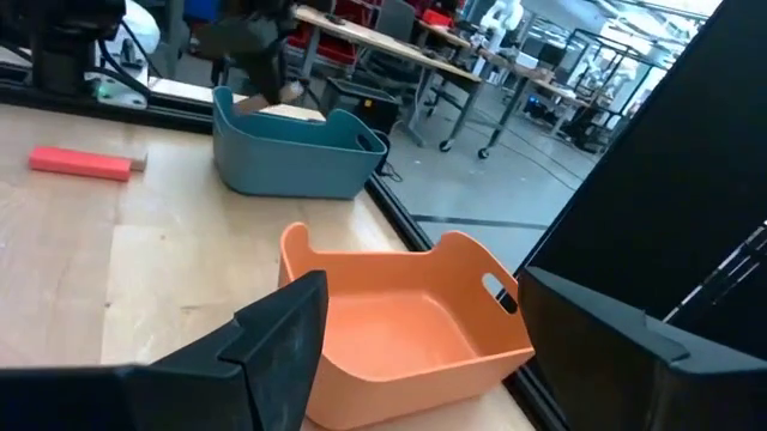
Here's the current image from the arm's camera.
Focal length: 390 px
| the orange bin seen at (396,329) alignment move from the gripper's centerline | left: 0.1 inches and down: 6.4 inches |
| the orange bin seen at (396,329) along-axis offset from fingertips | 7.7 inches |
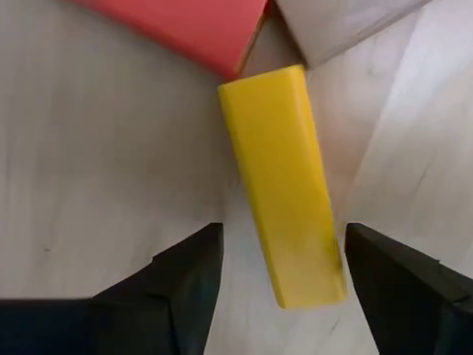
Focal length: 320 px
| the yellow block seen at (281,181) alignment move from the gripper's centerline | left: 0.2 inches and up: 0.9 inches |
